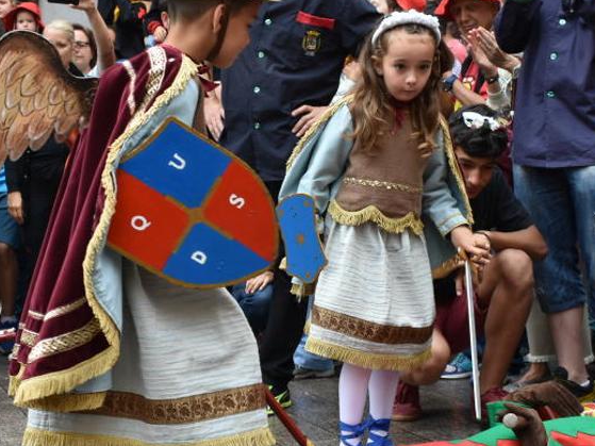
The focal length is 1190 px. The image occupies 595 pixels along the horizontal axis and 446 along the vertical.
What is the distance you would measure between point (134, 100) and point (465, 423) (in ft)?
9.79

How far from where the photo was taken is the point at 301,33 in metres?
5.82

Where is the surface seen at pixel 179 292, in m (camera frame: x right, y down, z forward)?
(-0.33, 0.19, 3.30)

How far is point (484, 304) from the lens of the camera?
595cm

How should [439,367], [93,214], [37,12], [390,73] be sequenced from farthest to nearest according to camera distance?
1. [37,12]
2. [439,367]
3. [390,73]
4. [93,214]

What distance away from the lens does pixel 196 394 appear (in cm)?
323

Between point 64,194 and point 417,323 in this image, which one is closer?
point 64,194

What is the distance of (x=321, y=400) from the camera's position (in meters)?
6.10

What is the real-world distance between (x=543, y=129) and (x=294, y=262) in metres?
1.98

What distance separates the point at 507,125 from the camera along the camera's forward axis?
626 centimetres

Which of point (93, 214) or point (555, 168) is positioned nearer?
point (93, 214)

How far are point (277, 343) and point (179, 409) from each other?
2.60 m

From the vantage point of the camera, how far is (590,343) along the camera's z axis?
6379mm

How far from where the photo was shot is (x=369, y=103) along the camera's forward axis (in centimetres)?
475

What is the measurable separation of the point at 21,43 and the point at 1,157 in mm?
424

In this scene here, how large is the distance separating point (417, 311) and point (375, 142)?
0.70 meters

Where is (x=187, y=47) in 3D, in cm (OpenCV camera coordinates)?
(-31, -50, 339)

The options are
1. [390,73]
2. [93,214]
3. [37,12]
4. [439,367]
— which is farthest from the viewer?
[37,12]

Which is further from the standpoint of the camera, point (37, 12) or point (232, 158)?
point (37, 12)

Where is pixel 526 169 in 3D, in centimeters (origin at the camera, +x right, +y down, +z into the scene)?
(114, -26, 600)

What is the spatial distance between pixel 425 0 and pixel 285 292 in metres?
3.29

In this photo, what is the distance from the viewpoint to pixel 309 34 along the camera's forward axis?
229 inches

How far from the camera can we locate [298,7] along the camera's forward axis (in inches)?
229
